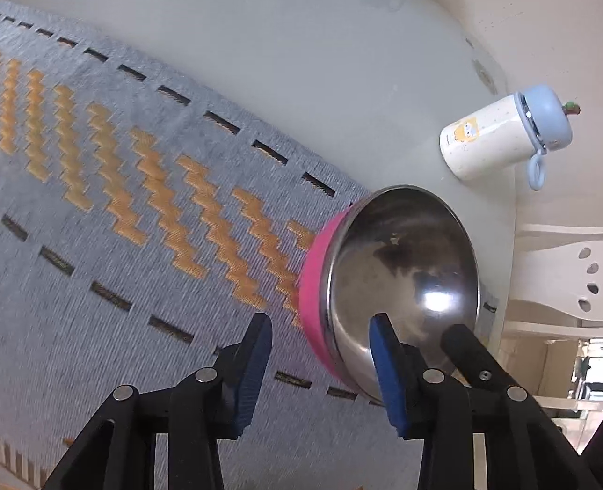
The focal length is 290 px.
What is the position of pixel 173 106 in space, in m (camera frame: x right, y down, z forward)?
(-0.085, -0.090, 0.160)

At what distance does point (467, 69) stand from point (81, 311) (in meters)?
0.591

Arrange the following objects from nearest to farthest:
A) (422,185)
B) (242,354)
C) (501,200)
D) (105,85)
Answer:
(242,354) → (105,85) → (422,185) → (501,200)

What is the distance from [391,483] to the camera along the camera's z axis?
0.614 ft

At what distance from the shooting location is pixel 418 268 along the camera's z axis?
0.546 feet

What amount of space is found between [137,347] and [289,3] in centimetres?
32.3

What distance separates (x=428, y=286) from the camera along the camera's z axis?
16.6 cm

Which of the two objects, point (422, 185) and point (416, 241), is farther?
point (422, 185)

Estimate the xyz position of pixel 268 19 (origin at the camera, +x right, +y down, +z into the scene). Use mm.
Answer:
(-34, -207, 203)

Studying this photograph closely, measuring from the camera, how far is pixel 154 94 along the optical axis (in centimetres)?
15.5

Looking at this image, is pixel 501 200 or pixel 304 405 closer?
pixel 304 405

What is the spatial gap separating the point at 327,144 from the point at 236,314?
13.7cm

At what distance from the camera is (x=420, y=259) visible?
166mm

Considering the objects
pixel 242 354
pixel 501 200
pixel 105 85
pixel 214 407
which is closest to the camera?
pixel 214 407

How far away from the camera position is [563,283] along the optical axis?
1.949ft

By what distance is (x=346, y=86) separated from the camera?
0.746 feet

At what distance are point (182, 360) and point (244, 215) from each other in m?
0.093

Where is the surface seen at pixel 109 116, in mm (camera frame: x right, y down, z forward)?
(-124, -81, 140)

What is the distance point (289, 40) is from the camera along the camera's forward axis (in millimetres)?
209

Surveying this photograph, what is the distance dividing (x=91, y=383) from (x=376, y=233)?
0.619ft

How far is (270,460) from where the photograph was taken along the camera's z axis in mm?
152

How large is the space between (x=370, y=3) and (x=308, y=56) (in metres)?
0.197

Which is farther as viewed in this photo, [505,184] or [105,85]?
[505,184]
